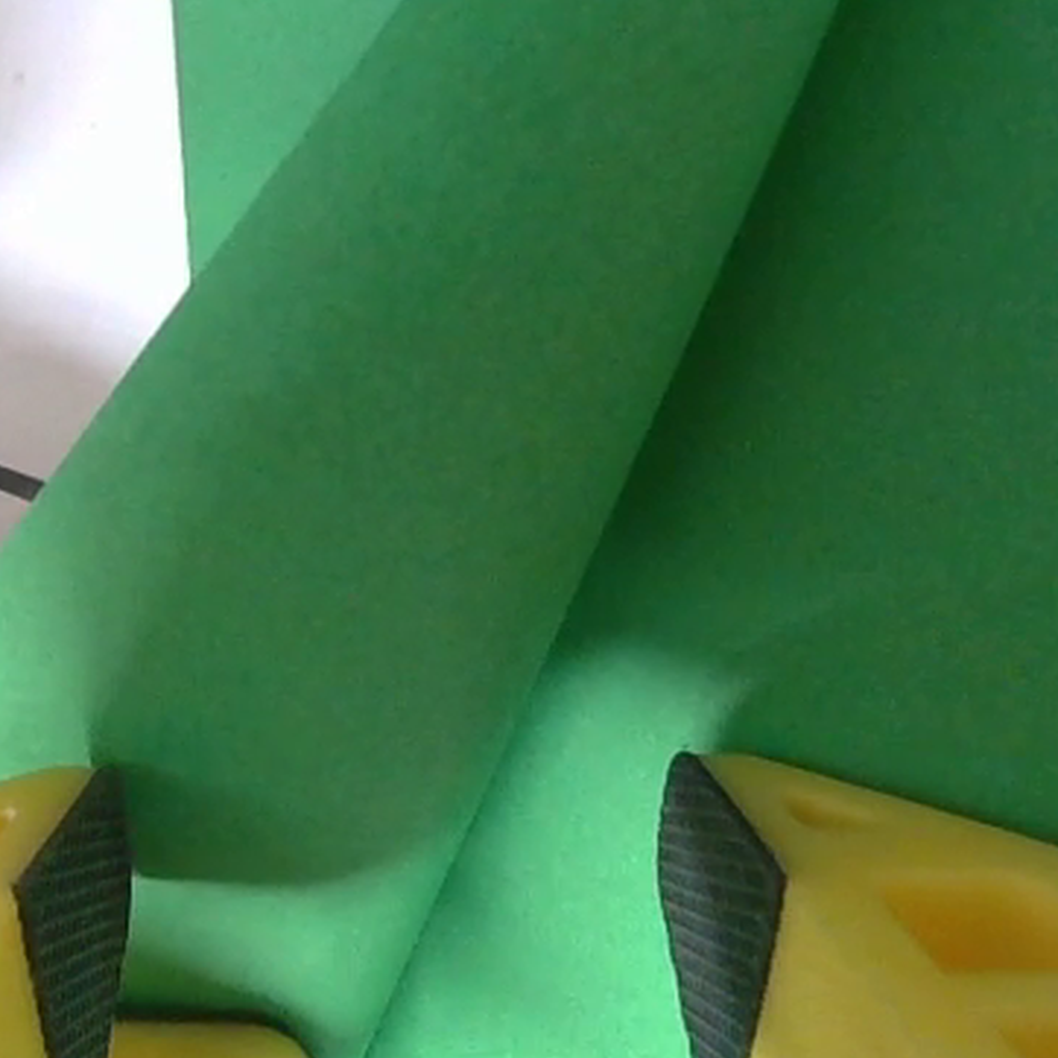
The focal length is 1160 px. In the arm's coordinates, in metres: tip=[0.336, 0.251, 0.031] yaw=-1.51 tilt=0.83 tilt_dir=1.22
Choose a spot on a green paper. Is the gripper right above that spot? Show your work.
Green paper: at (276, 600)
Where the gripper would land: (395, 821)
Offset right in the image ~ -0.001 m
Offset up in the image ~ 0.021 m
Image right, in the arm's axes = (cos(yaw), sin(yaw)) = (cos(-1.51), sin(-1.51)) = (0.061, -0.998)
Image up, in the arm's axes = (-sin(yaw), cos(yaw)) = (0.998, 0.061)
Move = offset right * image right + offset up * image up = -0.001 * (0.061, -0.998) + 0.021 * (0.998, 0.061) = (0.021, 0.002) m
New position = tip + move = (0.336, 0.251) + (0.021, 0.002) = (0.357, 0.253) m
Distance to move = sqrt(0.021**2 + 0.002**2) = 0.021 m
Lined up (within 0.02 m)? 0.021 >= 0.02, so no
